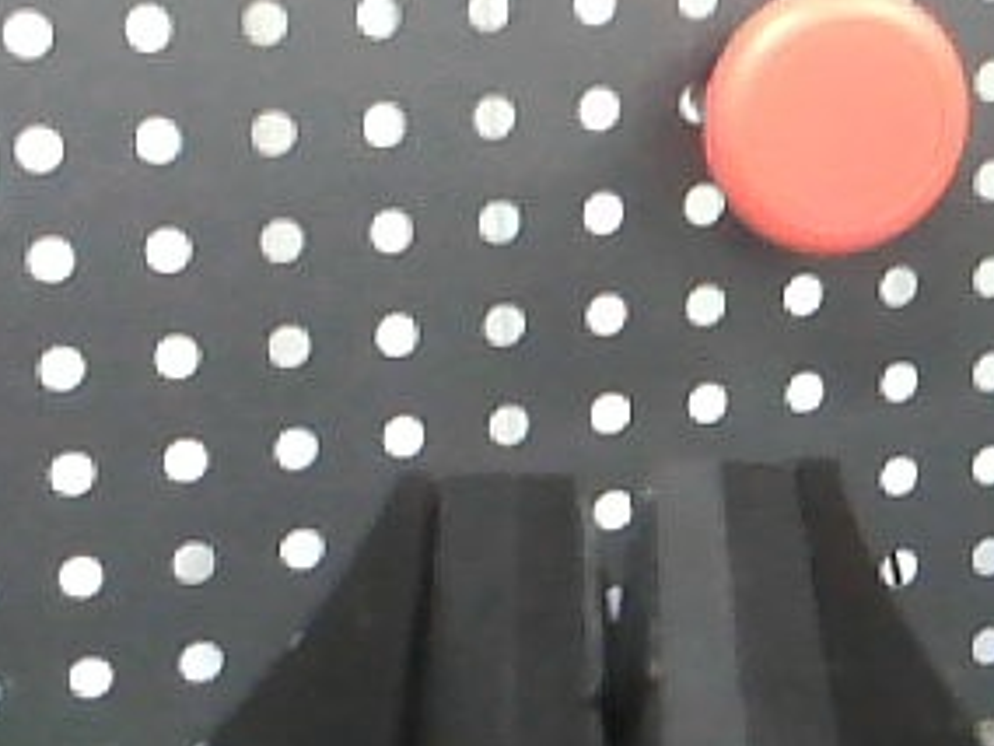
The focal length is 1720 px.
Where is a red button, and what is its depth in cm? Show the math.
Position in the image: (841, 89)
Endpoints: (708, 119), (967, 119)
Span in pixels = 967 - 708 = 259 px
True span ≈ 3.9 cm
Distance = focal length × true span / span in pixels = 1720 × 3.9 / 259 = 25.9 cm
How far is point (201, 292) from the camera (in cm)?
24.9
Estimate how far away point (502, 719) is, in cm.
9.0
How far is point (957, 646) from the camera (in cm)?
28.9
